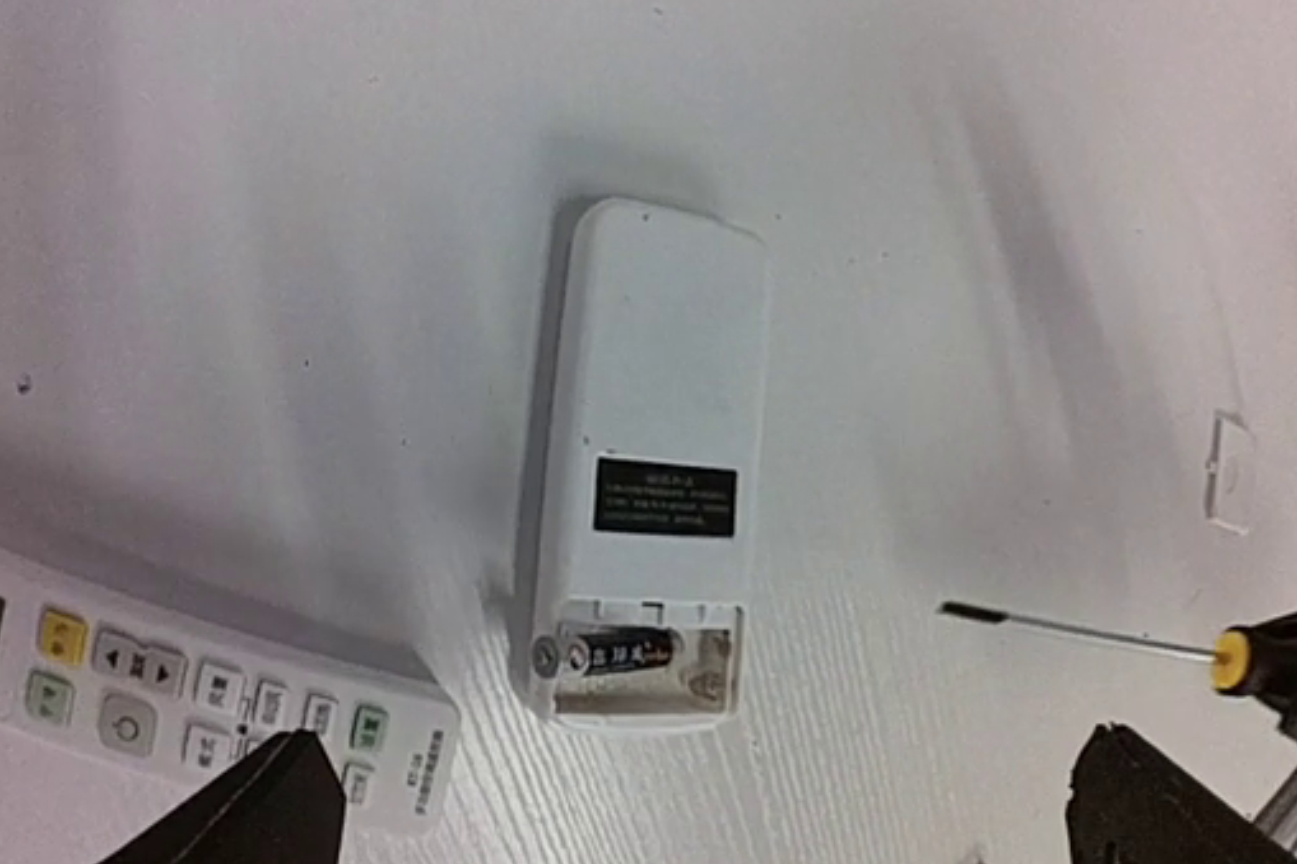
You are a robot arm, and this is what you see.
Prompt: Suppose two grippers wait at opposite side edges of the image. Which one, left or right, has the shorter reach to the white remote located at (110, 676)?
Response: left

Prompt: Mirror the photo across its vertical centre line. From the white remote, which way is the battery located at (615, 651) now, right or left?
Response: left

